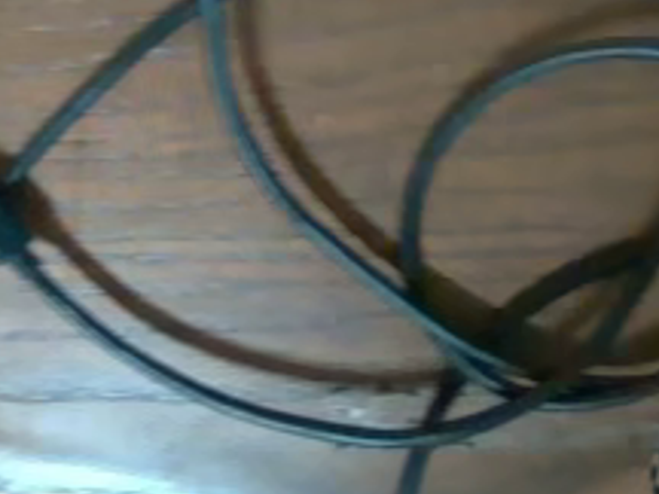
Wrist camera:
Estimate the real-world distance between point <77, 425> and point <626, 4>. Tell me briefly.
Answer: approx 6.5 inches
What's the distance to point <297, 419> from the camera position? Tell me briefly.
Answer: Estimated at 9.5 inches.
What's the as-the-crow-flies distance from point <404, 428> to point <166, 96>? Answer in a sentence.
Answer: I get 3.9 inches.
